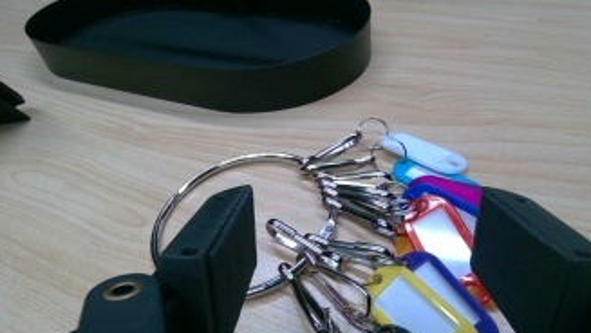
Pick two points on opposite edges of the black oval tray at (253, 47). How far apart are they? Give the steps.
Actual span ≈ 24.7 cm
Edges: (37, 47), (369, 47)
Span in the image = 369 − 37 = 332 px
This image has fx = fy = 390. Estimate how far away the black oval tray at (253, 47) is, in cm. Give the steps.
Distance from the camera = focal length × actual span ÷ span in the image = 390 × 24.7 ÷ 332 = 29.0 cm
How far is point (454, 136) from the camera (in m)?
0.216
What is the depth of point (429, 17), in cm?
33.5
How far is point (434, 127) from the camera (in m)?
0.224
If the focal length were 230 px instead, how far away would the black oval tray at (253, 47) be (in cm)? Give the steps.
Distance from the camera = focal length × actual span ÷ span in the image = 230 × 24.7 ÷ 332 = 17.1 cm
